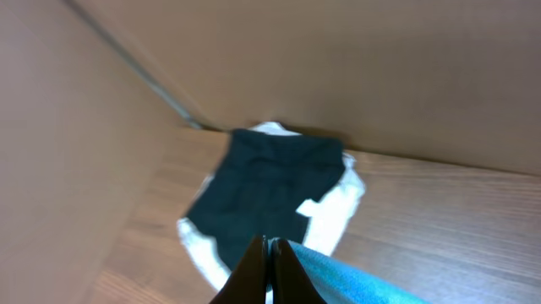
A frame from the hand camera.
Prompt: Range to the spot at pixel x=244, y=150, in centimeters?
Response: Around 49.3 cm.

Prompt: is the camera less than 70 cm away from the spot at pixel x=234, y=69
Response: yes

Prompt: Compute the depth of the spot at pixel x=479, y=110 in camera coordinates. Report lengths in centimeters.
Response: Maybe 34.0 cm.

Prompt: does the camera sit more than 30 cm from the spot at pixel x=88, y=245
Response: yes

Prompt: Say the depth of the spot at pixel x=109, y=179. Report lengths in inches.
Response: Close to 22.8 in.

